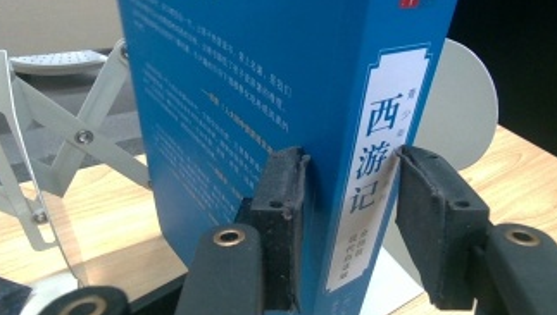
How far away does point <130, 291> sit from the point where this was shot in cm? Digits only.
Answer:
26.0
Measured from the camera, is point <400, 290> farther than the blue book at <275, 61>? Yes or no?
Answer:
yes
Can you tell me which is farther away, point <375, 207> or point <69, 116>?
Answer:
point <69, 116>
Work out how far point <531, 42> is from the camera's viewpoint. In cm, please. Digits only.
Answer:
96.3
please estimate depth for point <156, 0>
In cm, please. Digits only.
Answer:
16.6
Tell me the distance from the viewpoint to point <28, 119>. In cm, please. Digits only.
Answer:
20.5
Estimate how far the blue book at <275, 61> lies from point <28, 119> in the physical scene. In cm, please. Digits only.
Answer:
17.0
